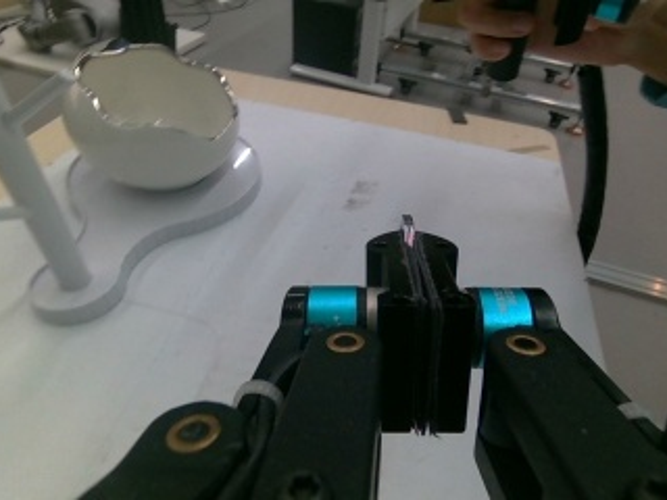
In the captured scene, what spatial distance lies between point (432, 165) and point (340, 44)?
1.726 m

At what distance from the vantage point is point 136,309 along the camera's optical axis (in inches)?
12.93

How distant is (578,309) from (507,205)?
13.7 cm

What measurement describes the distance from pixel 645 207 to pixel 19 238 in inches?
73.28

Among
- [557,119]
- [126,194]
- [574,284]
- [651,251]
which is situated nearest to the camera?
[574,284]

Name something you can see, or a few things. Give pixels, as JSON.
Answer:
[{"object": "carabiner", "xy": [407, 230]}]

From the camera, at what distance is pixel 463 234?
409 millimetres

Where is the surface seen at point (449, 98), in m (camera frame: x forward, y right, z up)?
(2.151, 0.561, 0.730)

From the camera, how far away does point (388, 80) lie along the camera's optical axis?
2227 millimetres

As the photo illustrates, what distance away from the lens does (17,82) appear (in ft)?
6.279

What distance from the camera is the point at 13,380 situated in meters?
0.286

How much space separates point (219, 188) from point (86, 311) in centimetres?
15.2

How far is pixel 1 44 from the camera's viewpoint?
2.120 meters

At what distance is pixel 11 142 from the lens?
0.249 m

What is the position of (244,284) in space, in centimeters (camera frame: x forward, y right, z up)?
(35.1, -6.7, -2.6)

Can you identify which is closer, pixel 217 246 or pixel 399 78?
pixel 217 246

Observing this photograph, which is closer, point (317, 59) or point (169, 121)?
point (169, 121)

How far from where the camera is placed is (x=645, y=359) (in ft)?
3.638
